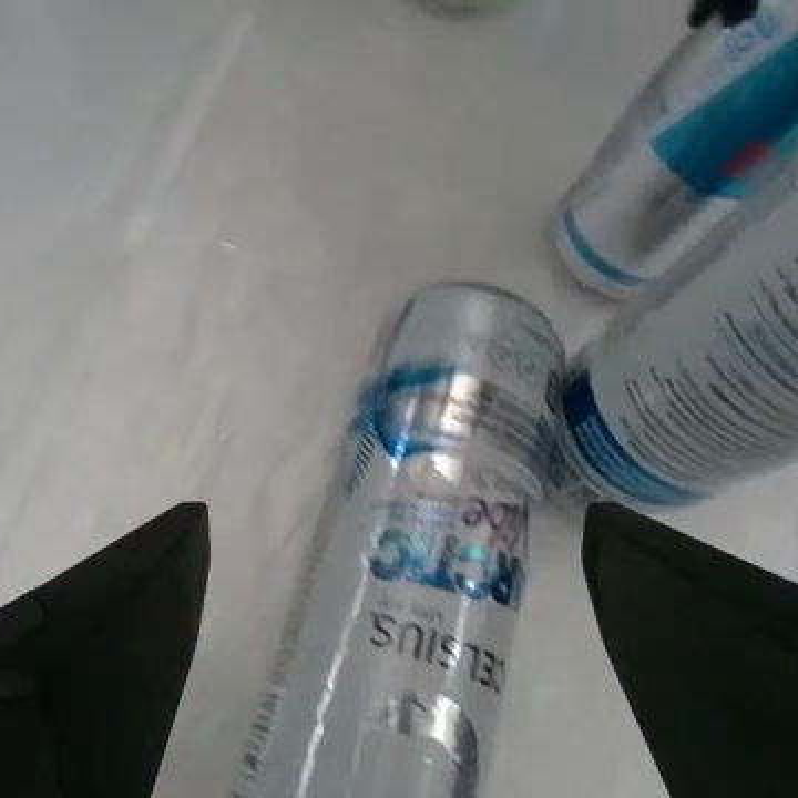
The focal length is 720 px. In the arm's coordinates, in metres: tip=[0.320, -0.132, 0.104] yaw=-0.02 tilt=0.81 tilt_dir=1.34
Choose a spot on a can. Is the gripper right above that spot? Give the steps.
Can: at (375, 719)
Where the gripper would land: (310, 602)
Gap right in the picture ≈ 0.012 m
Gap up in the picture ≈ -0.025 m
Picture right, in the arm's axes = (cos(yaw), sin(yaw)) = (cos(-0.02), sin(-0.02)) = (1.000, -0.020)
Picture up, in the arm's axes = (-sin(yaw), cos(yaw)) = (0.020, 1.000)
Move = gap right × picture right + gap up × picture up = 0.012 × (1.000, -0.020) + (-0.025) × (0.020, 1.000) = (0.011, -0.025) m
Target = tip + move = (0.320, -0.132) + (0.011, -0.025) = (0.331, -0.157) m
Distance to move = √(0.011² + (-0.025)²) = 0.027 m
Lined up (within 0.02 m)? 0.027 ≥ 0.02, so no
